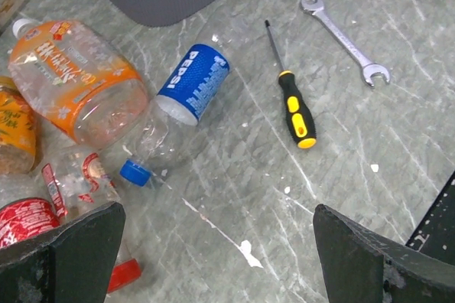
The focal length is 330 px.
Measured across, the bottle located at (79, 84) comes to 11.0cm.
